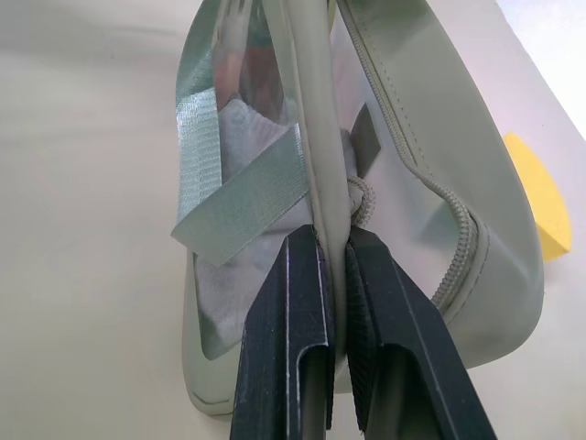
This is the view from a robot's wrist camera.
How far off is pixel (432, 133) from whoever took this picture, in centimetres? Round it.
11
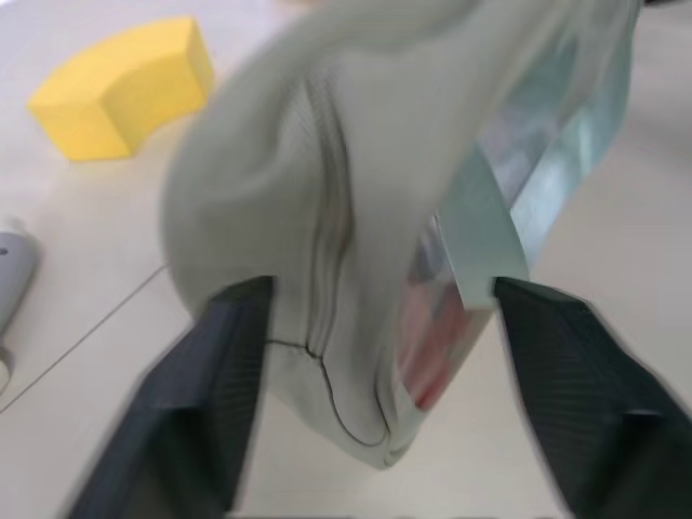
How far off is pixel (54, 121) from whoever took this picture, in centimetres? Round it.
29
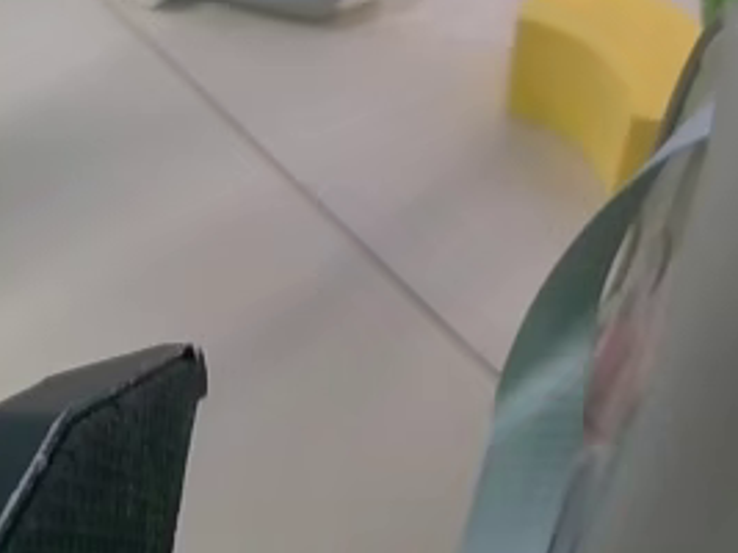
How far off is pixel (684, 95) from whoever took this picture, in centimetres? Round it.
20
